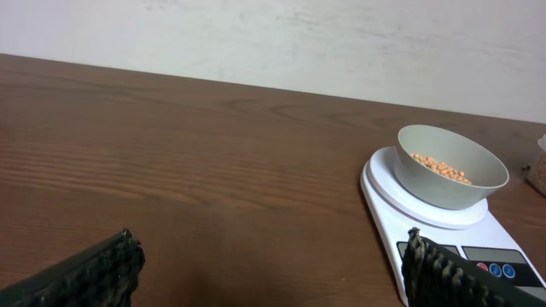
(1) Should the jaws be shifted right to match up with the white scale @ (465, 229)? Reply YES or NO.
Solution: YES.
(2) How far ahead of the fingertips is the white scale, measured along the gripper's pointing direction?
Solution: 164 millimeters.
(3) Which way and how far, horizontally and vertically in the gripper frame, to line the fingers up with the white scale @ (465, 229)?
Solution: Right: 209 millimeters, down: 136 millimeters.
